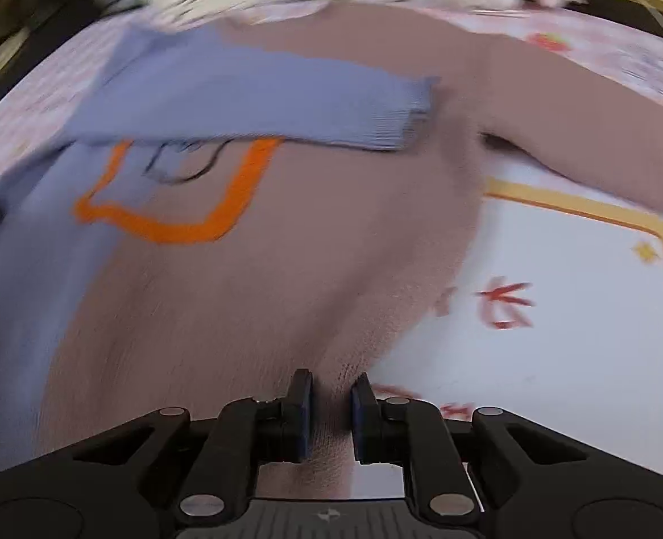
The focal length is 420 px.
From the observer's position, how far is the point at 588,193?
0.195 metres

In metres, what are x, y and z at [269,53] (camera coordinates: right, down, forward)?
(-0.047, -0.167, 0.294)

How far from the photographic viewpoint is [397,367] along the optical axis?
0.520ft

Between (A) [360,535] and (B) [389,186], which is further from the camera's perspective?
(B) [389,186]

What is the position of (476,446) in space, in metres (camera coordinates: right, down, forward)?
(0.031, 0.038, 0.082)

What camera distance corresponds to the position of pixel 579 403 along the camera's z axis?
14.1 centimetres

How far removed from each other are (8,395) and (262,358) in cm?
12.4

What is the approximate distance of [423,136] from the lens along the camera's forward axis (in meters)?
0.223

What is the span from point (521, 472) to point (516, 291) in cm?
12.1

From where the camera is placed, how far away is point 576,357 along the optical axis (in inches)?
5.88

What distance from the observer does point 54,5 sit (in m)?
0.546

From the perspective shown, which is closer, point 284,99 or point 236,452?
point 236,452

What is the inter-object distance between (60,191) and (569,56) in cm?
43.0

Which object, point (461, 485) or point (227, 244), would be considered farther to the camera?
point (227, 244)

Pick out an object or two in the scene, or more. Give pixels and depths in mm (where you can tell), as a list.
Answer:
- mauve sleeve (652, 129)
- chest (238, 266): 181 mm

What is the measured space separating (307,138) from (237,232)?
0.072 metres

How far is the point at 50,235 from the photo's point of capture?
0.663 feet

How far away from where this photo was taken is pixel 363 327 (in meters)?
0.154
